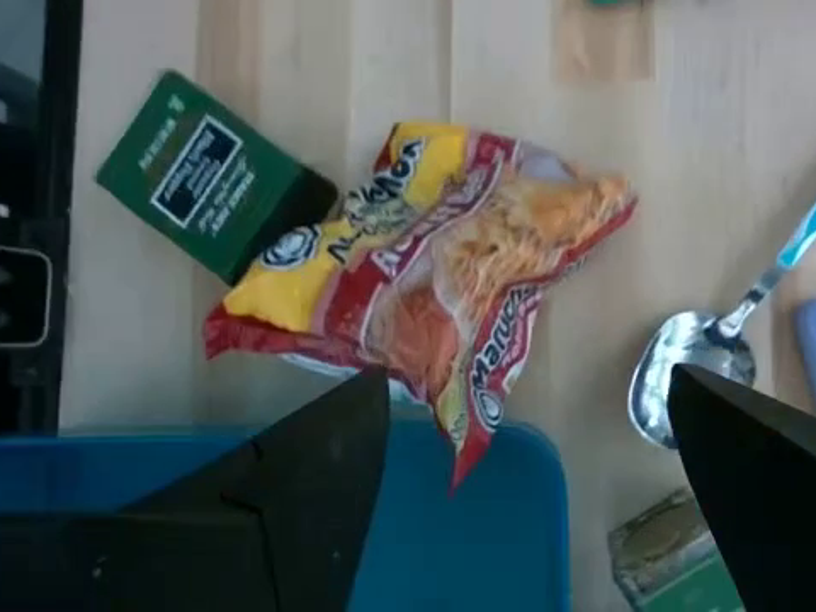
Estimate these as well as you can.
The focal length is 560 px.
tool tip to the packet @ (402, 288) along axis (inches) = 2.3
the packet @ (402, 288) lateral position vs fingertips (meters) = left 0.036
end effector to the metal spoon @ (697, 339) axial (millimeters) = 99
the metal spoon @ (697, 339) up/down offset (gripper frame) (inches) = down 1.3
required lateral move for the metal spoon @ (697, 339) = right
